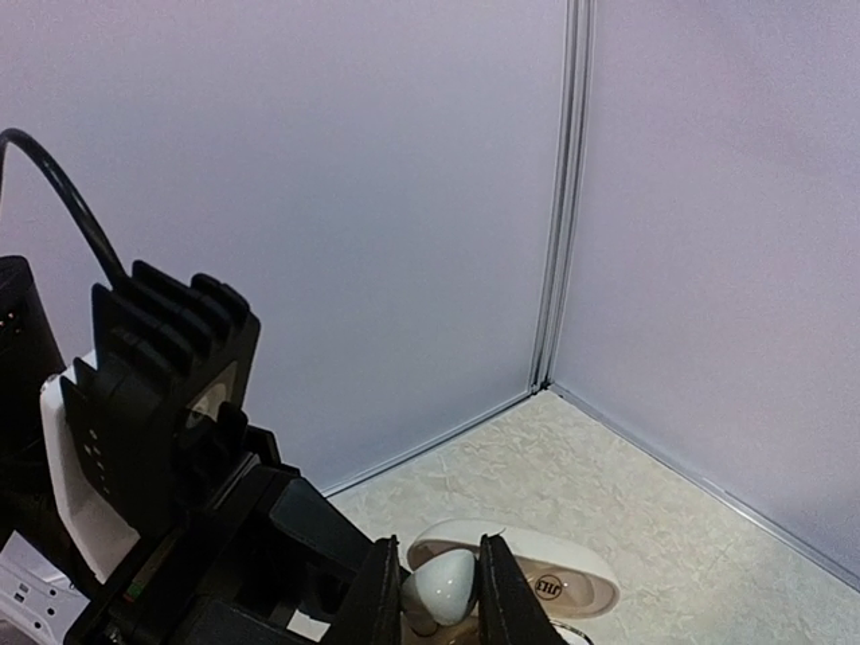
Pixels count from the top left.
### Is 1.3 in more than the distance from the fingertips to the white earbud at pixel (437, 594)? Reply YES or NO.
YES

